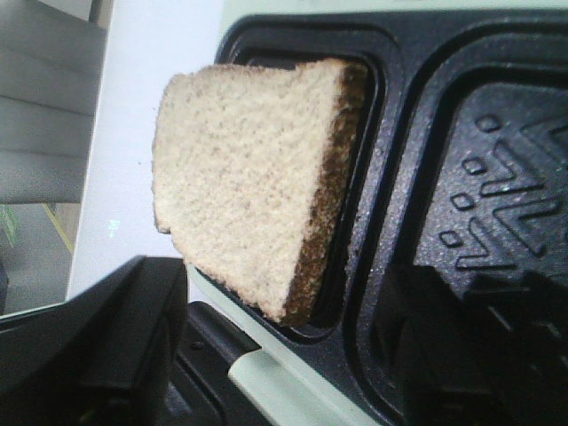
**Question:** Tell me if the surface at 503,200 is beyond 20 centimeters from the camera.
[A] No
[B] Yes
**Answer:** A

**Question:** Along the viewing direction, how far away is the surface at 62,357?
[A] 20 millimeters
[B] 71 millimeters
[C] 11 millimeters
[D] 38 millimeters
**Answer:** B

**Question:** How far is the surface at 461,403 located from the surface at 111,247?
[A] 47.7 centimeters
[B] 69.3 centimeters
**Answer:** A

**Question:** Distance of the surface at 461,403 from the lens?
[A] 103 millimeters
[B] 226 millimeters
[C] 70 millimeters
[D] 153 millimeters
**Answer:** C

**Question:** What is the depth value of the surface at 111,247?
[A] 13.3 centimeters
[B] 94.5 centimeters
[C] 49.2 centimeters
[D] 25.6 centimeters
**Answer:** C

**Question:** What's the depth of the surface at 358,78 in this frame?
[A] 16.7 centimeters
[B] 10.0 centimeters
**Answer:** A

